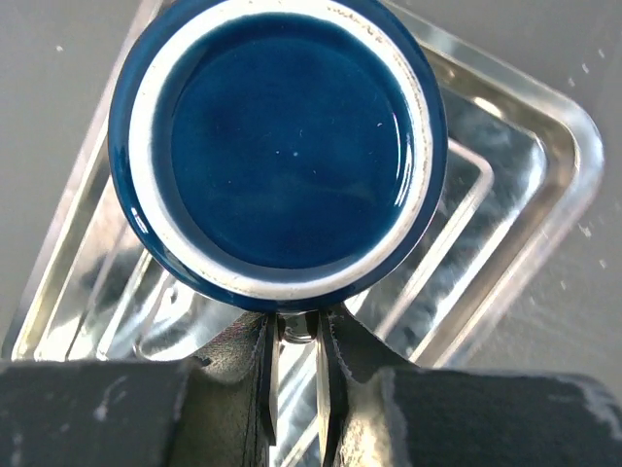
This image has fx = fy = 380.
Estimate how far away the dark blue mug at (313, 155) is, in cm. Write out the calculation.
Actual size ≈ 7.7 cm
Opposite edges: (110, 155), (445, 155)
Size in pixels = 445 - 110 = 335 px
Distance from the camera = focal length * actual size / size in pixels = 380 * 7.7 / 335 = 8.7 cm
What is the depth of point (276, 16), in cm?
7.9
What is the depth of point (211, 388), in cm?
4.1
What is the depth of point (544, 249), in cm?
19.5
